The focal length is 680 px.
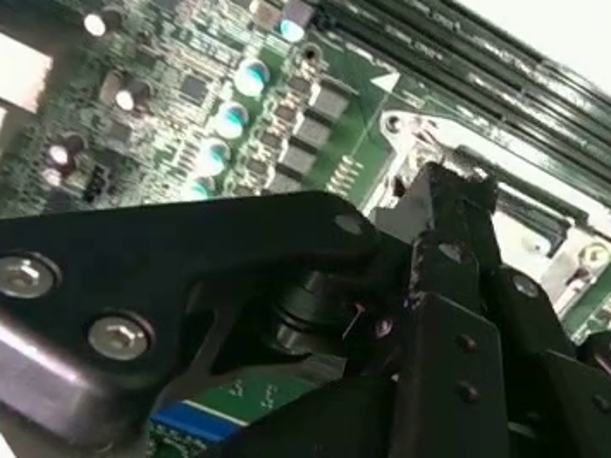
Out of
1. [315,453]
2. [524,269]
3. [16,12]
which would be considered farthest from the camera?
[524,269]

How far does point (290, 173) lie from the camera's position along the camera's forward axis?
8.57 inches

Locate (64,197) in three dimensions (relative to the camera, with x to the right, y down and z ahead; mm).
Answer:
(-77, -10, 231)

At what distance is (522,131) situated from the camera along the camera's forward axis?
206mm

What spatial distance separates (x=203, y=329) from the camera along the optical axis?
0.099 m

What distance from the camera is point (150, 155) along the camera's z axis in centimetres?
22.3

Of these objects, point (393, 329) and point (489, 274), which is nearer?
point (393, 329)

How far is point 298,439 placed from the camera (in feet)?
0.244

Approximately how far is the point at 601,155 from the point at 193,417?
0.179m

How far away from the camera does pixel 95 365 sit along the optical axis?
7.1 cm

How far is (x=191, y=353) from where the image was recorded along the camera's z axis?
9.8cm

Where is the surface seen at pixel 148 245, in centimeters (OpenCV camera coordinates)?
(-2.0, 0.2, 9.1)

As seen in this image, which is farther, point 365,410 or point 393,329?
point 393,329

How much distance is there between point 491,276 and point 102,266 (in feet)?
0.247

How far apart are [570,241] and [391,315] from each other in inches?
5.19

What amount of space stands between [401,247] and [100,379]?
0.071 metres

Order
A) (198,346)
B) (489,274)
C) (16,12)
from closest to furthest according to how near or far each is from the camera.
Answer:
(198,346)
(489,274)
(16,12)

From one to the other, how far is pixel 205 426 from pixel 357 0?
0.552 ft

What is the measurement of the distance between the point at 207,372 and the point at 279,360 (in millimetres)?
12

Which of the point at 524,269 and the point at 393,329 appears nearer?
the point at 393,329

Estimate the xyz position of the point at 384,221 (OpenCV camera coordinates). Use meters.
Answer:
(0.017, -0.002, 0.143)

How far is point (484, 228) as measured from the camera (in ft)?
0.485

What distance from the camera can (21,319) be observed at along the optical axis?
0.237 ft
